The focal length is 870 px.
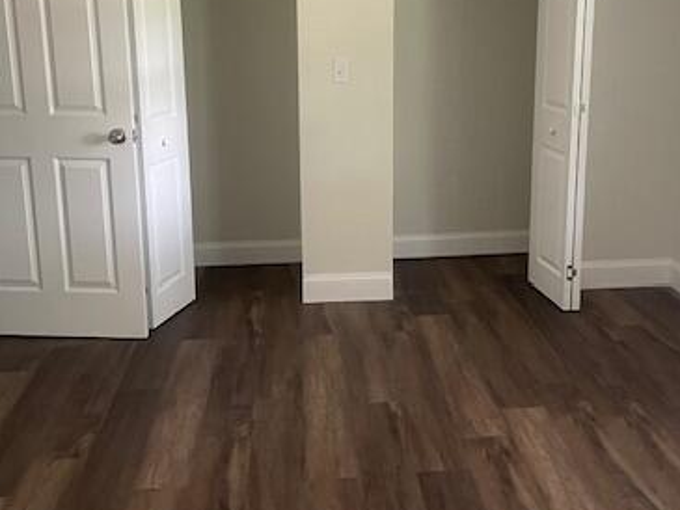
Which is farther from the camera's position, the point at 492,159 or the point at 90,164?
the point at 492,159

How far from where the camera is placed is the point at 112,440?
125 inches

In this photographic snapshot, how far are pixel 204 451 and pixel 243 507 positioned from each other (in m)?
0.39

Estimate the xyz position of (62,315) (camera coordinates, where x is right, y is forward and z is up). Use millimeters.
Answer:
(-1291, 4076, -279)

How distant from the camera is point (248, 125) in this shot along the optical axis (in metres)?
5.05

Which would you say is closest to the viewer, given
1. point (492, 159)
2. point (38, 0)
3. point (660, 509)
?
point (660, 509)

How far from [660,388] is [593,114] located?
156cm

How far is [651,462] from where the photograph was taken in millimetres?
2951

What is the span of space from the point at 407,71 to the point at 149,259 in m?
1.95

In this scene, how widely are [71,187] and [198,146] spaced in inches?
49.8

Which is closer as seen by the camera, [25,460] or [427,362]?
[25,460]

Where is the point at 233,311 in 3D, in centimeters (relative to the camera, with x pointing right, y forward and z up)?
(-54, 443, -29)

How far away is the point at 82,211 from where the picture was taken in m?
3.94

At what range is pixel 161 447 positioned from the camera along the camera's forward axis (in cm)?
312

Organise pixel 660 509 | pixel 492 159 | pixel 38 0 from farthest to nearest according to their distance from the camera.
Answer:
pixel 492 159
pixel 38 0
pixel 660 509

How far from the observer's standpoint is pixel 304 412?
3.35m

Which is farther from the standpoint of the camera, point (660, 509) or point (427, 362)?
point (427, 362)

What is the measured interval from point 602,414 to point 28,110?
2.72m

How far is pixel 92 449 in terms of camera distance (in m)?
3.12

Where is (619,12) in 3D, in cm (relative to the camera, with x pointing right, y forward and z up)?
(141, 429, 123)

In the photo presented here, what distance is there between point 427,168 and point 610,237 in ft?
3.87

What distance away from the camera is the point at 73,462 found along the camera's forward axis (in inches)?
119

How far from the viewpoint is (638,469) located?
2910 millimetres
